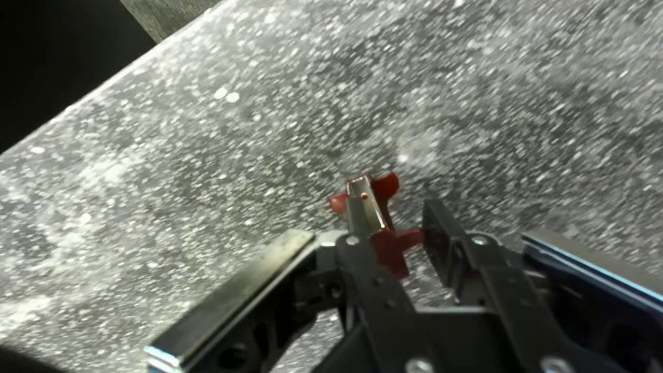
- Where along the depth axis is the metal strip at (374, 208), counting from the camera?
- 0.184 metres.
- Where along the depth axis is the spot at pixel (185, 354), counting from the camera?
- 0.079 metres.
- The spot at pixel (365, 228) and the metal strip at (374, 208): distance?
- 0.047 metres.
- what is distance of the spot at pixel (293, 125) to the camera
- 0.229 metres.
